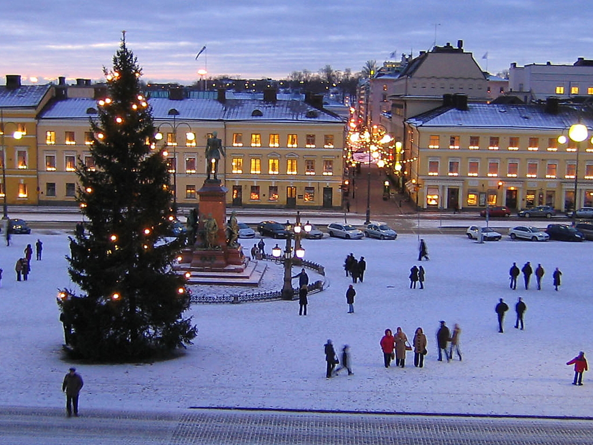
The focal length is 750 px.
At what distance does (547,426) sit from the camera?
16.6 meters

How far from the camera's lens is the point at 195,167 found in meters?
68.5

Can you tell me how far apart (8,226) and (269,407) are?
1376 inches

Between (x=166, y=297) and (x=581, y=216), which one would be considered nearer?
(x=166, y=297)

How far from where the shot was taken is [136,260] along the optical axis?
2199 cm

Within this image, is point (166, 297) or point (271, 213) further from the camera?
point (271, 213)

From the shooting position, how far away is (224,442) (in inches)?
597

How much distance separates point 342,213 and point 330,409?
47503 millimetres

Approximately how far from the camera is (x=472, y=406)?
17626 mm

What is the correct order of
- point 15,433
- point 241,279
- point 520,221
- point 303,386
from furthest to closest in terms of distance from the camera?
point 520,221 → point 241,279 → point 303,386 → point 15,433

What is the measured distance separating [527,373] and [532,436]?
4884mm

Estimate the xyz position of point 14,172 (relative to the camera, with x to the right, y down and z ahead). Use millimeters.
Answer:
(-25653, -4533, 67745)

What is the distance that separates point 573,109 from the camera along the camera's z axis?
72103mm

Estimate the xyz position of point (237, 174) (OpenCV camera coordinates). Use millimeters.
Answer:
(-5376, -4404, 68239)

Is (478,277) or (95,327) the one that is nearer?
(95,327)

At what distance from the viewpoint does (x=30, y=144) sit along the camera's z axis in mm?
67711

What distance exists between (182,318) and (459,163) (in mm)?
49055

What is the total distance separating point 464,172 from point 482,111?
694cm

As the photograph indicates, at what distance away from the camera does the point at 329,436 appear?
51.3ft

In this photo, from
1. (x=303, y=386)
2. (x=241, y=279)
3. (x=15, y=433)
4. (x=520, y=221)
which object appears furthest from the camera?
(x=520, y=221)

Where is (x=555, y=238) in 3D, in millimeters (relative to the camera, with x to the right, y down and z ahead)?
(18350, 1157, 52949)

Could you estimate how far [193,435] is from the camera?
15461mm

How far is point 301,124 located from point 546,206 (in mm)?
23211
